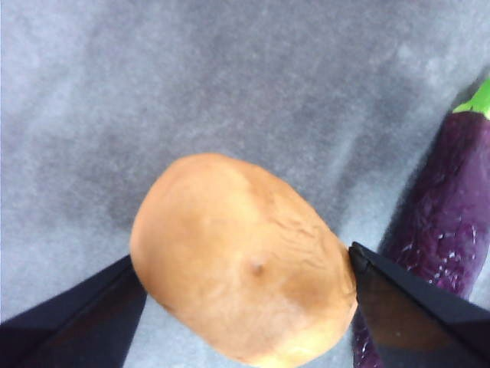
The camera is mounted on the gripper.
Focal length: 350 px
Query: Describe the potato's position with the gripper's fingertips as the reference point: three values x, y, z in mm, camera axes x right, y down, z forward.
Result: -5, -8, -35
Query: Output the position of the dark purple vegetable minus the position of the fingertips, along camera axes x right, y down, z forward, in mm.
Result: 82, -4, 19
